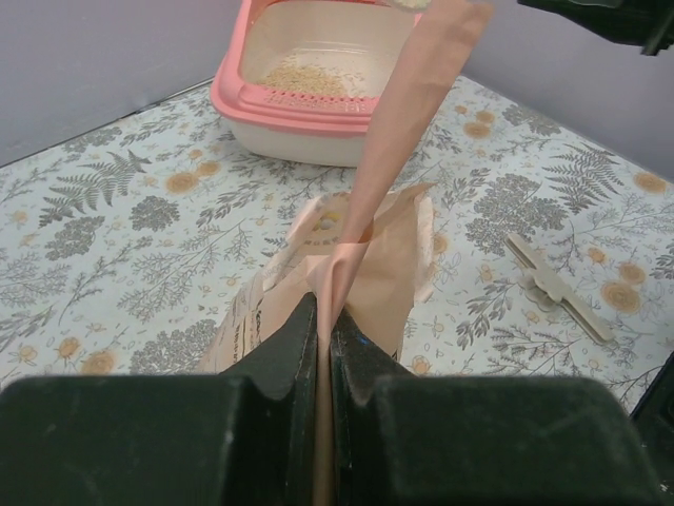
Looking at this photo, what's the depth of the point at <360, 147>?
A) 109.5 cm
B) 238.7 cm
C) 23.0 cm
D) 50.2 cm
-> D)
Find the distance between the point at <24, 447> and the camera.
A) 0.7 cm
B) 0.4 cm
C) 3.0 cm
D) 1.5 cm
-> C)
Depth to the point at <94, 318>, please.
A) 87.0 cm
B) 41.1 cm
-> B)
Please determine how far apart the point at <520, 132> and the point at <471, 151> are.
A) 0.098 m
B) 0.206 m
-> A)
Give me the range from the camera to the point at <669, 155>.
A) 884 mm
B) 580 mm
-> B)
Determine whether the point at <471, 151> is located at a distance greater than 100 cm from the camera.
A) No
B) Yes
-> A)
